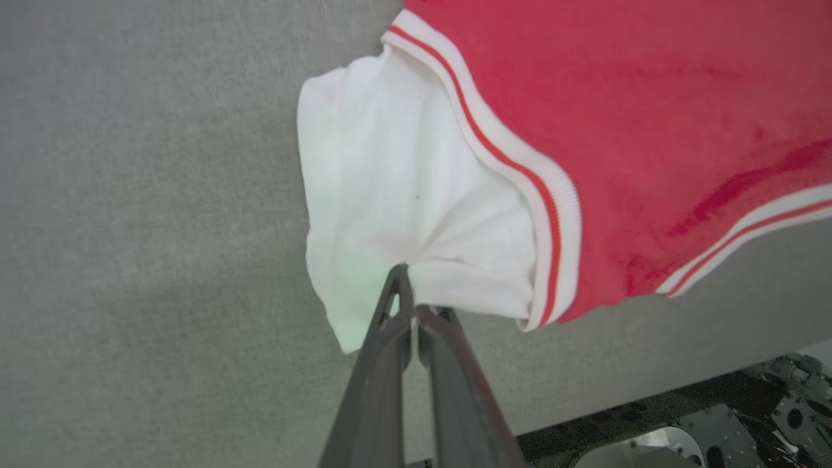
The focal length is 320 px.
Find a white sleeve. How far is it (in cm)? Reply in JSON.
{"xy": [403, 214], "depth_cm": 15.5}
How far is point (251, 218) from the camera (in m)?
0.168
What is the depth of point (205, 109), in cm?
17.4
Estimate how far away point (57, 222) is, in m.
0.166
